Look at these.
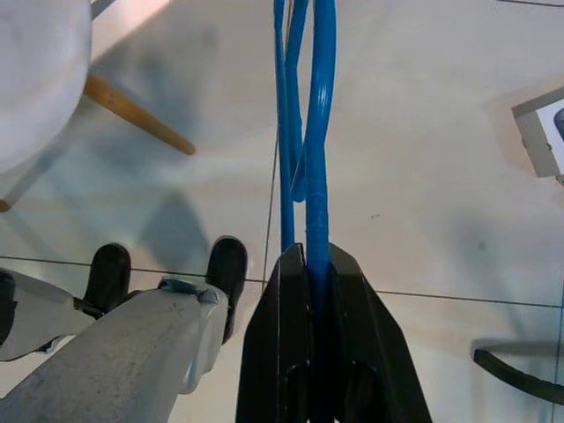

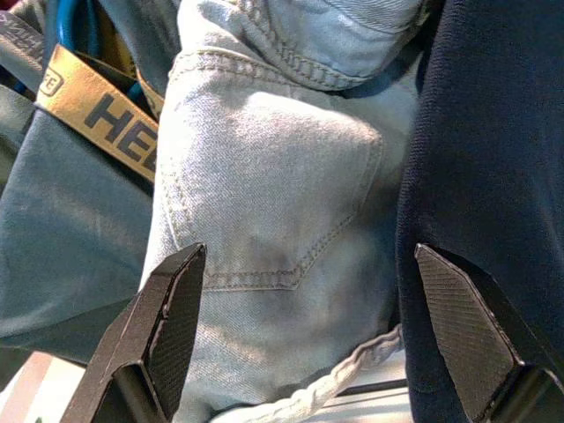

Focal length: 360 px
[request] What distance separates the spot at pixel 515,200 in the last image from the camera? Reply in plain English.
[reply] It's about 117 mm away.
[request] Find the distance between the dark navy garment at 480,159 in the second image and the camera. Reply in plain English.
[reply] It's roughly 113 mm from the lens.
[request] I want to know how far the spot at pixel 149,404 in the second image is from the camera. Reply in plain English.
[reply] The camera is 70 mm from the spot at pixel 149,404 in the second image.
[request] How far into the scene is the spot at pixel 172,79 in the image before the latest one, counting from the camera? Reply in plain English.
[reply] It's roughly 582 mm from the lens.
